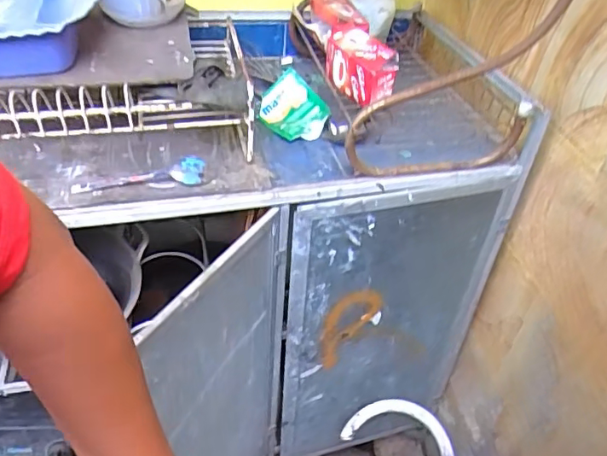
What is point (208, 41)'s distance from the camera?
2.567 ft

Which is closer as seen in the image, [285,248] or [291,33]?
[285,248]

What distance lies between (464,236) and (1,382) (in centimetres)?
72.9

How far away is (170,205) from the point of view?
629 mm

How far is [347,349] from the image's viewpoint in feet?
2.87

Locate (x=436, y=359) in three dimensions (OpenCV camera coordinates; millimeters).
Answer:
(241, 240, 978)

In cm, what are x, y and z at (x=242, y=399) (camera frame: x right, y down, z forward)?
(-9.5, 26.5, 83.4)

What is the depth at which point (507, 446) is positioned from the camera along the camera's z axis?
2.895ft

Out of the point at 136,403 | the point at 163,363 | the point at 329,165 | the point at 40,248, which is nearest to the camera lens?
the point at 40,248

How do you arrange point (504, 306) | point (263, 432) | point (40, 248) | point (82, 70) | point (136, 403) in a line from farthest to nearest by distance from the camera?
point (263, 432) > point (504, 306) > point (82, 70) > point (136, 403) > point (40, 248)

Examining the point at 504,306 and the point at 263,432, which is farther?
the point at 263,432

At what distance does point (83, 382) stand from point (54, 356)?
0.102 feet

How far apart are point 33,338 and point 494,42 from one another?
775 mm

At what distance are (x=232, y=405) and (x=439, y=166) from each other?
1.509 feet

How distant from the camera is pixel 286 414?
0.94m

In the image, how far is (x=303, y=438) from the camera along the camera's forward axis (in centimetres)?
100.2

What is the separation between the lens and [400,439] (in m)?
1.19

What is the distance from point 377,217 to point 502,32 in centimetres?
36.4

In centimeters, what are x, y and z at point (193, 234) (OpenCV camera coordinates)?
(-23.7, 1.4, 116.3)

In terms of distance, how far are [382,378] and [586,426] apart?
35.4 centimetres

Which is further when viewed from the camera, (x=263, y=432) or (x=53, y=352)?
(x=263, y=432)

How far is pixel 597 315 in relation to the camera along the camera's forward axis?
2.181ft

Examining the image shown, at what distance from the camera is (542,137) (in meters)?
0.73
